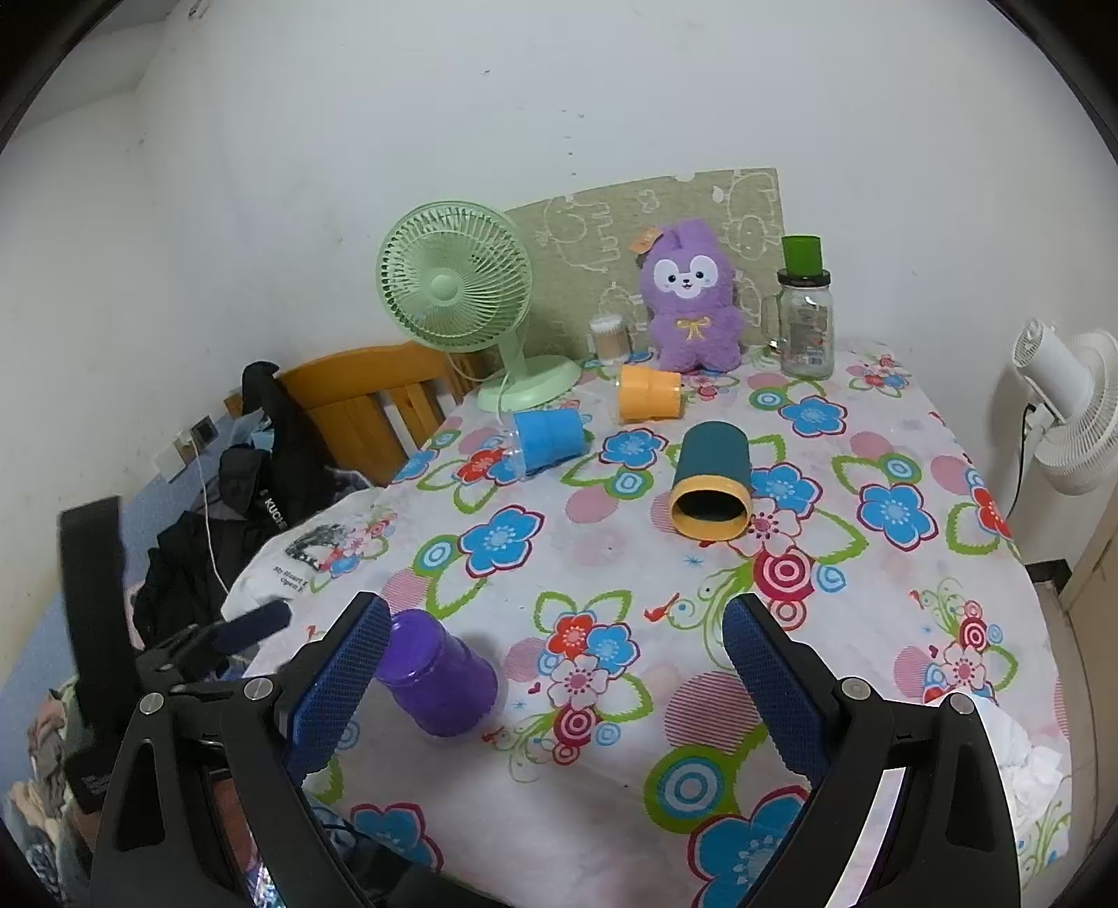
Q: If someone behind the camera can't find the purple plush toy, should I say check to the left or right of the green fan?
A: right
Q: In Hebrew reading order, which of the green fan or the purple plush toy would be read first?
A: the purple plush toy
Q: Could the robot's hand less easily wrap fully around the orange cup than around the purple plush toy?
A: no
